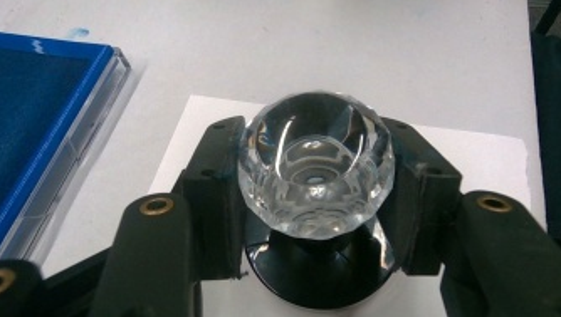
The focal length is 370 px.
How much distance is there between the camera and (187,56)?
186mm

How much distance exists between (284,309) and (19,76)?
0.519 ft

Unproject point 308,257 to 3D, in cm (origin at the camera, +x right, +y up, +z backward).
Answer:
(0.8, -2.8, -10.3)

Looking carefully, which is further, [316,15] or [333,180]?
[316,15]

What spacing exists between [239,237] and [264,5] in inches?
5.82

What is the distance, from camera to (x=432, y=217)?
0.08m

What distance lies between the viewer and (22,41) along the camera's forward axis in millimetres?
181

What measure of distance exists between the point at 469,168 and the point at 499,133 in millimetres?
22

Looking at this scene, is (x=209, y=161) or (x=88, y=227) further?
(x=88, y=227)

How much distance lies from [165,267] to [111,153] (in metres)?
0.12

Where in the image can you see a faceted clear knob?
(314,166)

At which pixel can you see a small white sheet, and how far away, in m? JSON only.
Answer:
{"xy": [471, 165], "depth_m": 0.140}

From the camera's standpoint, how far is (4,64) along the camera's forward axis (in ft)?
0.58

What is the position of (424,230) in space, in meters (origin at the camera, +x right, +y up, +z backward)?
(0.033, -0.017, -0.083)

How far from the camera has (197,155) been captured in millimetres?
90

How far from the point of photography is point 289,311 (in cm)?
12.2

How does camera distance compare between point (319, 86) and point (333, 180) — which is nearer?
point (333, 180)

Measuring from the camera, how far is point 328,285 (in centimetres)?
10.1

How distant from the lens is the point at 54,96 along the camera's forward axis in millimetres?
162
